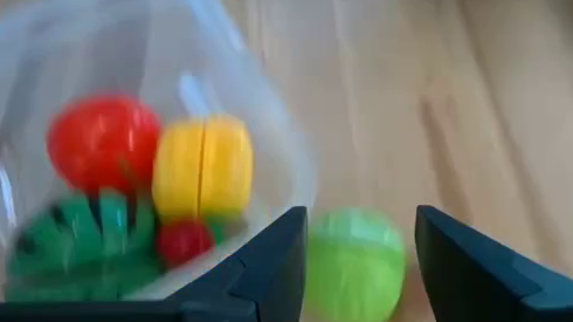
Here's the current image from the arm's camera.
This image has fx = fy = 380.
<question>Find: distance between gripper tips and the red cherry at (184, 239). Reply in plain English.</question>
<answer>Roughly 9.2cm.</answer>
